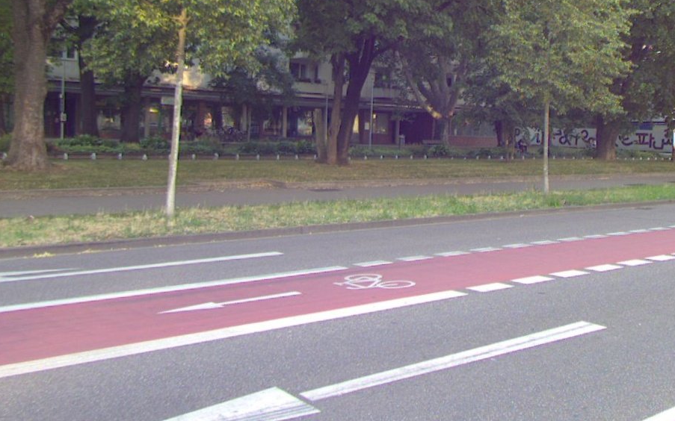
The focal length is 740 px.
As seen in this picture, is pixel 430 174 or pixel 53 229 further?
pixel 430 174

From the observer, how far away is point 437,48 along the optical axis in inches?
835

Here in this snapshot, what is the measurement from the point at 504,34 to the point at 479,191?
3987 millimetres

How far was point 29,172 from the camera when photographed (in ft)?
57.2

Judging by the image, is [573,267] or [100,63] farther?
[100,63]

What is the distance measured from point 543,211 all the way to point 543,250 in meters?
6.26

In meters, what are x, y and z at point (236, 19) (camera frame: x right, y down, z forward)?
(-1.67, -3.07, 12.22)

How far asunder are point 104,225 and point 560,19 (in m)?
11.8

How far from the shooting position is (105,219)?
12472 mm

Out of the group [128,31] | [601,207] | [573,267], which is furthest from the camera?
[601,207]

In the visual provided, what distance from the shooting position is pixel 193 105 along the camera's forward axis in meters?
59.3

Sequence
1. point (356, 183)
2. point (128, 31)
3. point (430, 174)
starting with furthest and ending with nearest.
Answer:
1. point (430, 174)
2. point (356, 183)
3. point (128, 31)

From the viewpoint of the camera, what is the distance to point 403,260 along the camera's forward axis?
9365mm

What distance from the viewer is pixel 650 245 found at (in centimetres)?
1069

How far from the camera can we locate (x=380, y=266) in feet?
29.4

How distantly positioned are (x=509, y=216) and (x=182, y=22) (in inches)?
290

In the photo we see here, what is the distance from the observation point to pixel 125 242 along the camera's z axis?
35.2 feet

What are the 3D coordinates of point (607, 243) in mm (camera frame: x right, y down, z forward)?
(4040, 484, 10942)

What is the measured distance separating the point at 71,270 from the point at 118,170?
1056 cm

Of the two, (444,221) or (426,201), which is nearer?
(444,221)

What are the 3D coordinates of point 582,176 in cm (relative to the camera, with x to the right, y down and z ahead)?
(883, -116, 2619)

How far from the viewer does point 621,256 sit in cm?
982

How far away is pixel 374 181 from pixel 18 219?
10479mm
